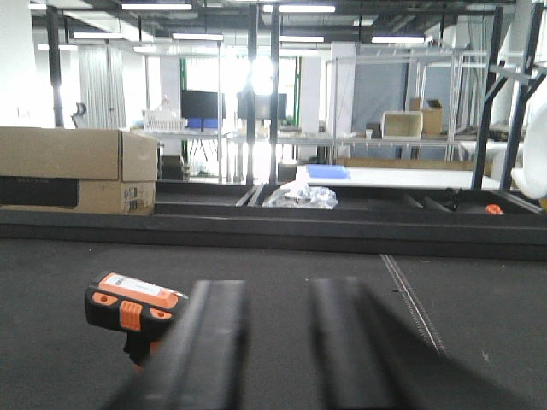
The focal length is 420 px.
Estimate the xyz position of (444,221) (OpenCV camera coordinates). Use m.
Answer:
(0.524, 0.089, 1.280)

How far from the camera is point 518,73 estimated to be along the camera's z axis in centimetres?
163.7

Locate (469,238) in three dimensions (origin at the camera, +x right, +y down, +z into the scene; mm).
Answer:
(484, 113, 1032)

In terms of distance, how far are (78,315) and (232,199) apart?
1233mm

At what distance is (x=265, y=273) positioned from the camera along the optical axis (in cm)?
92.5

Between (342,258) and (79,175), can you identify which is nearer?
(342,258)

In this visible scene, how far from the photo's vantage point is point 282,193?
6.119 ft

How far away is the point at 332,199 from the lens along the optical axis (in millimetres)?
1849

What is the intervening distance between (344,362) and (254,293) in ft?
2.535

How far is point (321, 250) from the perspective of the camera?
3.510ft

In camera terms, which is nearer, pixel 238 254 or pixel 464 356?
pixel 464 356

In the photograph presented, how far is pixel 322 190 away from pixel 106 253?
3.460 feet

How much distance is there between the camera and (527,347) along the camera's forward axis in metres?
0.664

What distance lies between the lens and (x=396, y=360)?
0.075m

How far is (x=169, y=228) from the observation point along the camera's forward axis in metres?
1.091

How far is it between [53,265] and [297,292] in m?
0.554

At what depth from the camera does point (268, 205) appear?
1824 mm

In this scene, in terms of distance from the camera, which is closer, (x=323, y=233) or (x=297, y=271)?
(x=297, y=271)

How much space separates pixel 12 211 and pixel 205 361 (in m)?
1.224

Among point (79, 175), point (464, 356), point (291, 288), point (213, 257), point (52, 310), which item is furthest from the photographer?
point (79, 175)

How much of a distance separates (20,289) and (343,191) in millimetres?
1493

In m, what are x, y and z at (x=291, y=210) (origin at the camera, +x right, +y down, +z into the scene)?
(0.066, 0.059, 1.329)

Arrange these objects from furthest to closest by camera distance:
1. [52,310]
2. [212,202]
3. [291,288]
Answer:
[212,202] → [291,288] → [52,310]
